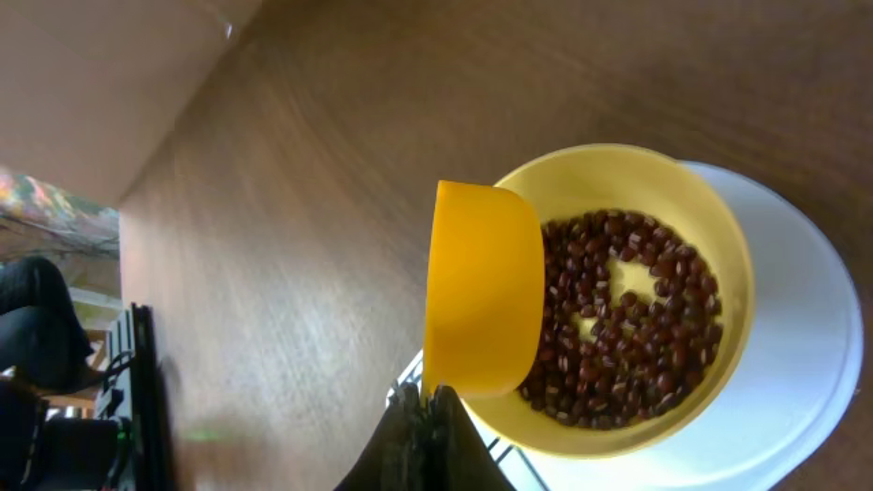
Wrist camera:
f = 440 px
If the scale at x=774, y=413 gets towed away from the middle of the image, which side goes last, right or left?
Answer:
left
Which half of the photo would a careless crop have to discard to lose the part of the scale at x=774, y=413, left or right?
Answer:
right
